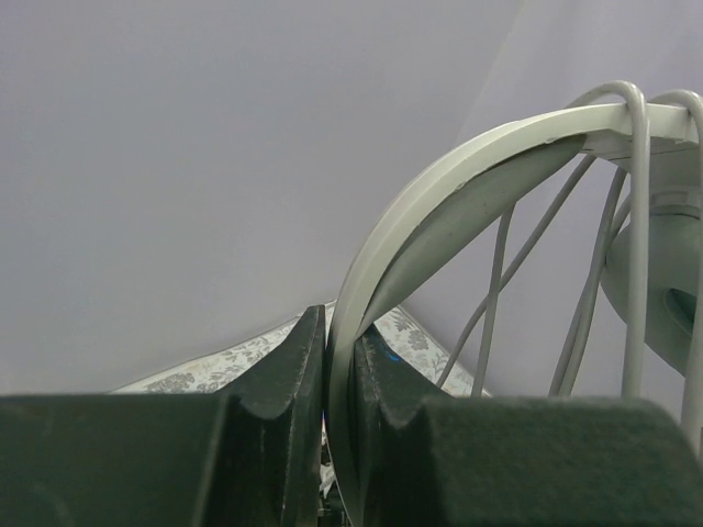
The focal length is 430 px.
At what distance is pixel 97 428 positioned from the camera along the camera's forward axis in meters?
0.033

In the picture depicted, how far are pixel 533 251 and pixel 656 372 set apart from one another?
0.294 meters

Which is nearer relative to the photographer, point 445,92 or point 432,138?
point 445,92

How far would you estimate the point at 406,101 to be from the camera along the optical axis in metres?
0.753

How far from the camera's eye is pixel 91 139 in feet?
1.503

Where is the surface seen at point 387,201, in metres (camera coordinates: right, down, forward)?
(0.094, -0.140, 0.915)

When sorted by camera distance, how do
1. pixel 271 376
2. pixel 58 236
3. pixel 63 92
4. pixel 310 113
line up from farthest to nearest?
pixel 310 113
pixel 58 236
pixel 63 92
pixel 271 376

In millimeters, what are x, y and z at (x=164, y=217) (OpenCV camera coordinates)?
(-242, -67, 580)

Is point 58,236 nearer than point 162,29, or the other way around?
point 162,29

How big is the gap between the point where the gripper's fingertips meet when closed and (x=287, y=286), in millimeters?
734

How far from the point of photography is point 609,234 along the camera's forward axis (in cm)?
16.2

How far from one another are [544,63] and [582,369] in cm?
57.8

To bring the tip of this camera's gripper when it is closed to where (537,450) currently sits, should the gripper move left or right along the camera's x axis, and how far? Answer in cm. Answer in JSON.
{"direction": "right", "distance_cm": 1.6}

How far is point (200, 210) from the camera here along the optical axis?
24.08 inches

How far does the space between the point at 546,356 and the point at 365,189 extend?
19.80 inches

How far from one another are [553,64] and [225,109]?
57.9 centimetres

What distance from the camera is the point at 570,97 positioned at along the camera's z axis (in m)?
0.742

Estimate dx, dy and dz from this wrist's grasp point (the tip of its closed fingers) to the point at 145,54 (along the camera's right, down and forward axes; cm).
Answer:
(-20.4, -23.9, 29.3)

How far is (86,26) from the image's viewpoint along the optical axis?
397 millimetres

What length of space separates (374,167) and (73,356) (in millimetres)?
585

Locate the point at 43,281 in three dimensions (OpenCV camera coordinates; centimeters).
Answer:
(-36.8, 1.7, 52.4)

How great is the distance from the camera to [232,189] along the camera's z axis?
0.624 meters

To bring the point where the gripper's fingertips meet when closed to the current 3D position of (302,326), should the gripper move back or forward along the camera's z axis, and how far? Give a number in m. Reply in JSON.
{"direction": "back", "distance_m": 0.027}

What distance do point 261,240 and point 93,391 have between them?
36.9 centimetres

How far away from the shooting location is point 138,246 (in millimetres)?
582

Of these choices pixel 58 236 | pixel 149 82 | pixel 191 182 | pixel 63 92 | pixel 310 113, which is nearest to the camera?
pixel 63 92

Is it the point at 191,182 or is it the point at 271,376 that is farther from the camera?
the point at 191,182
